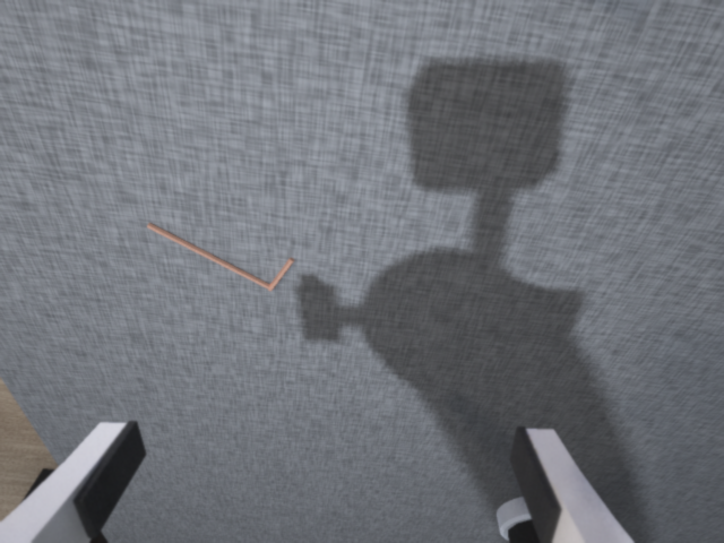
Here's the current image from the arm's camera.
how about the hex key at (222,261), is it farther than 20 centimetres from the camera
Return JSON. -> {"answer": true}
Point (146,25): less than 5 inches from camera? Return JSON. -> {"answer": false}
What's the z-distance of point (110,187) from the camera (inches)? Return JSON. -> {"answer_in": 9.3}
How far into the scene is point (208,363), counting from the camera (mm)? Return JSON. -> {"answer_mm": 331}
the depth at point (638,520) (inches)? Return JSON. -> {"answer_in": 18.8}
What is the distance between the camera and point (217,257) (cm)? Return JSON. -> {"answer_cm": 26.5}
